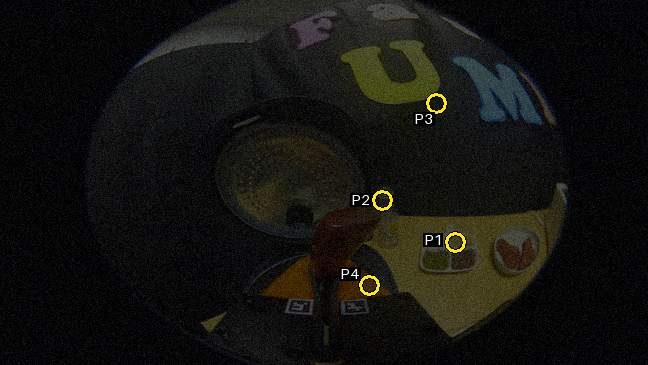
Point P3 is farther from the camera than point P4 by 278mm.
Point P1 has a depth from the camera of 303mm.
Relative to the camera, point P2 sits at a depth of 369mm.
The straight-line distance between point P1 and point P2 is 261mm.
